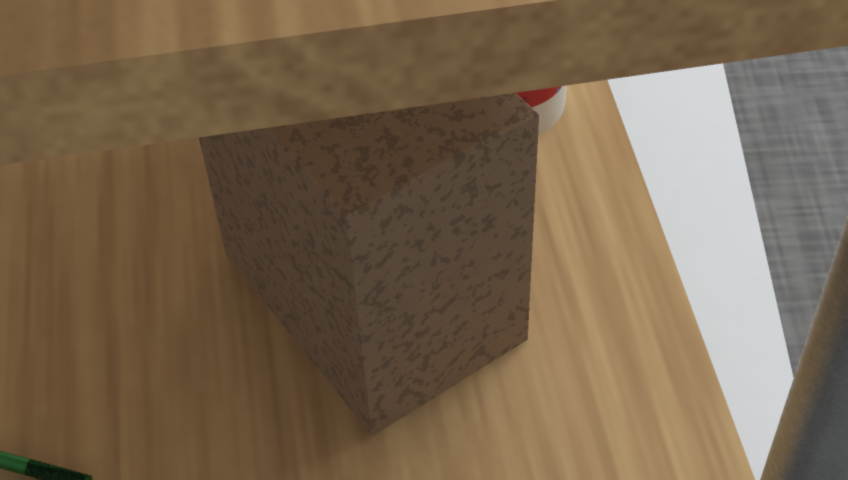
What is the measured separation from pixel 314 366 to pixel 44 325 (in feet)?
0.28

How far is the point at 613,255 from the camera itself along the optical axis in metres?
0.42

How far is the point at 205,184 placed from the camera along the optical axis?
1.476ft

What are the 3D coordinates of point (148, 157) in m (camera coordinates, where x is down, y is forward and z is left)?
(-0.028, 0.459, 0.094)

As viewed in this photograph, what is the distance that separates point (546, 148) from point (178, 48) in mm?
273

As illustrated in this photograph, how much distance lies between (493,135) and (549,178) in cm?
12.4

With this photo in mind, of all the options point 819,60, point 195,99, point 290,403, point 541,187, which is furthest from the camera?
point 819,60

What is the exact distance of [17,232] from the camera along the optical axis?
439 mm

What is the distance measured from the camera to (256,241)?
389 millimetres

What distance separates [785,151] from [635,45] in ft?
0.94

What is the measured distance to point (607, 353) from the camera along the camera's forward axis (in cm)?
40.1

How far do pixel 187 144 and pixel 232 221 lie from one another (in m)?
0.07

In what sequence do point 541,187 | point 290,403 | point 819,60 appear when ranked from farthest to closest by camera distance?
1. point 819,60
2. point 541,187
3. point 290,403

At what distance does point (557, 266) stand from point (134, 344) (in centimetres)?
13.4

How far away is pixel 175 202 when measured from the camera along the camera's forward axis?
0.45m

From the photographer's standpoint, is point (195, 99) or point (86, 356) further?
point (86, 356)

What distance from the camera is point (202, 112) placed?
0.668ft

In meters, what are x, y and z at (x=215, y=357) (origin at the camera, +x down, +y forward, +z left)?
(0.036, 0.405, 0.063)

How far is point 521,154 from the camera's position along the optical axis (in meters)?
0.34

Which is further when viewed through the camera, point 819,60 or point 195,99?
point 819,60

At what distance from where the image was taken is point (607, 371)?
1.303 ft

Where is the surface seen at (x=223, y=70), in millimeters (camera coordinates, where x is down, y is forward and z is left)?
(-25, 198, 30)

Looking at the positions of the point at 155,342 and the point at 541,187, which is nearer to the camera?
the point at 155,342
